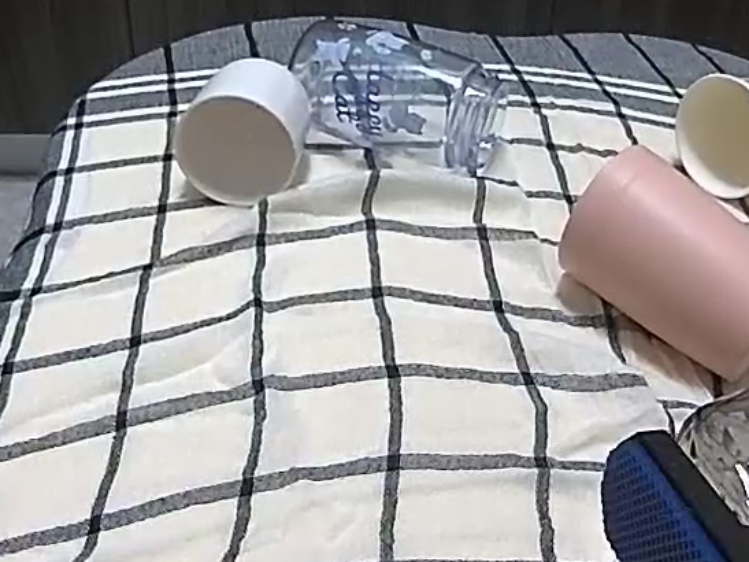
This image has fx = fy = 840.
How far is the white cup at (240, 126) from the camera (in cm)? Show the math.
Actual size ≈ 6.7 cm
Edge pixels: (200, 90), (295, 175)
Size in the image = √((295 - 200)² + (175 - 90)²) = 127 px
Distance from the camera = focal length · actual size / size in the image = 840 · 6.7 / 127 = 44.3 cm
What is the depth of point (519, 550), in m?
0.285
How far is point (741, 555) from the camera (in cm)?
7.5
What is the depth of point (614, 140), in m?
0.513
